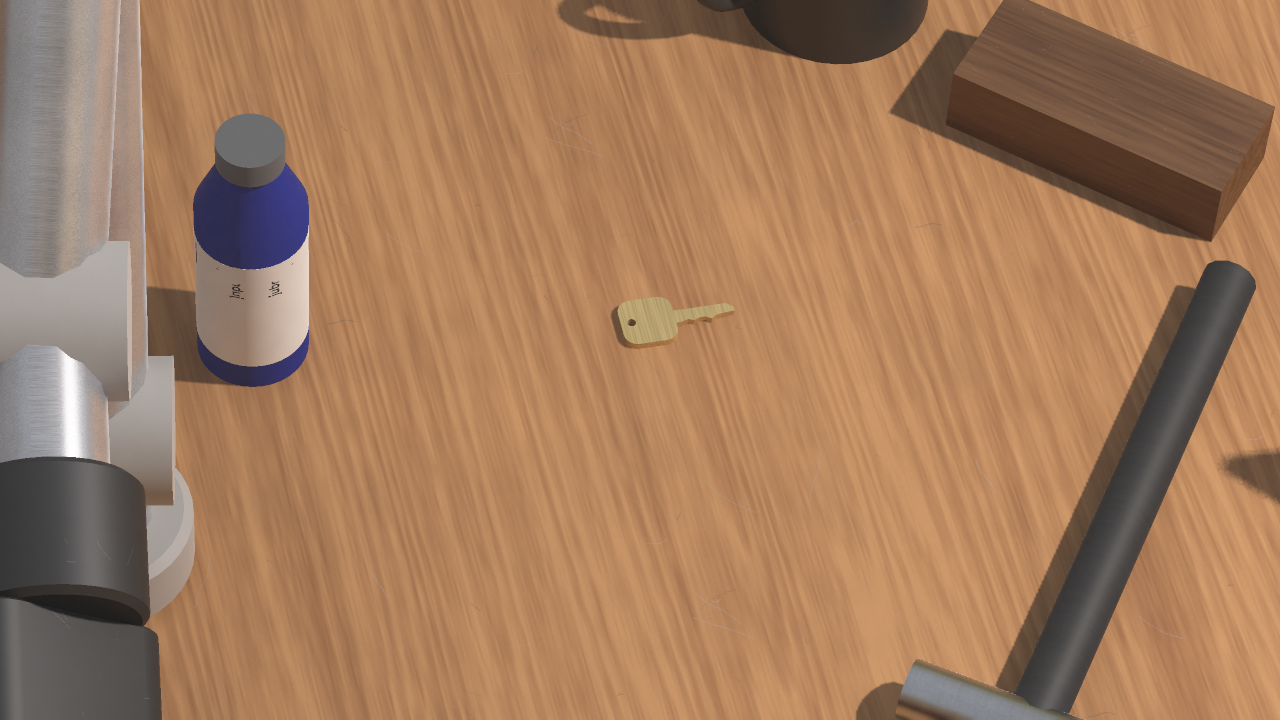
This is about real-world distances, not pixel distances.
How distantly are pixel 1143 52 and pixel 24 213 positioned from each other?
2.054ft

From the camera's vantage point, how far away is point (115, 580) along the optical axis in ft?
6.590

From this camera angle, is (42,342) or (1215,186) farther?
(1215,186)

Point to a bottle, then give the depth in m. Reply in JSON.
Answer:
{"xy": [251, 257], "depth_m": 2.286}

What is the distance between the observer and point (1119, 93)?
8.001ft

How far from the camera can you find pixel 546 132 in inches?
96.69

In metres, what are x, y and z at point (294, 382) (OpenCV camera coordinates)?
(-0.153, 0.010, 2.362)

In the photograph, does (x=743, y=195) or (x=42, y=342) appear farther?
(x=743, y=195)

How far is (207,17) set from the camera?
2488 mm

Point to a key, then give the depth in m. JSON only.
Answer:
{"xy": [661, 320], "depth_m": 2.388}

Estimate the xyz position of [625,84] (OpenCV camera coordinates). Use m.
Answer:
(-0.007, -0.128, 2.476)

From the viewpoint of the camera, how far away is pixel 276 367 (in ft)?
7.717

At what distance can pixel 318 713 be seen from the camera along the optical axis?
2.256 m

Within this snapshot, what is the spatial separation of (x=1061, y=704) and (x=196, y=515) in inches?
15.11

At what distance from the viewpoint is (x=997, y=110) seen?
2.444 metres

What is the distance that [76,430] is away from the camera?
2.038 meters

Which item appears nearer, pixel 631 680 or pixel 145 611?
pixel 145 611

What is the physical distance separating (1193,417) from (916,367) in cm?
12.7

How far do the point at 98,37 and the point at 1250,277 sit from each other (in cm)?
60.2
